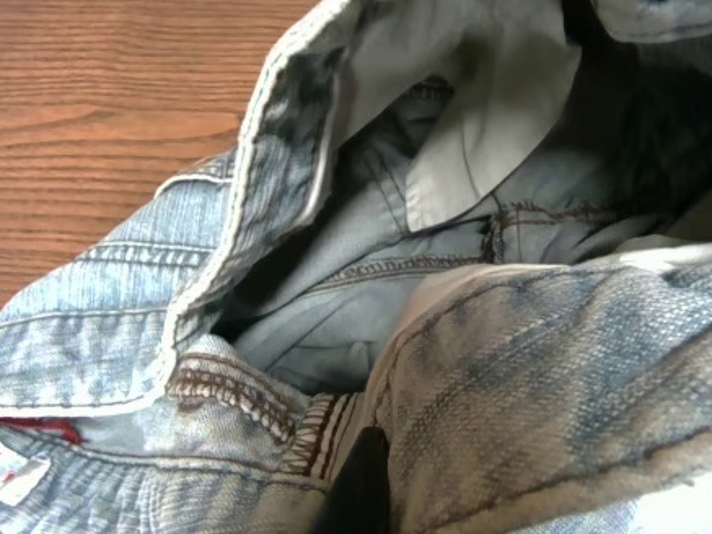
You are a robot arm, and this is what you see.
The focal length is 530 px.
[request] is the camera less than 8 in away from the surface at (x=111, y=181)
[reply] No.
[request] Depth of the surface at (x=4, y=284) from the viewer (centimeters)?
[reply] 31.1 cm.
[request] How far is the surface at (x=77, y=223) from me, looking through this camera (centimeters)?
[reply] 30.8 cm.
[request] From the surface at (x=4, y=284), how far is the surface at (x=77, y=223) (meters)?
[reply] 0.053 m.
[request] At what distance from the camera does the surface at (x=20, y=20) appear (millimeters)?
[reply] 334 mm.
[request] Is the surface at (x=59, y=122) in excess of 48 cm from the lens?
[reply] No.
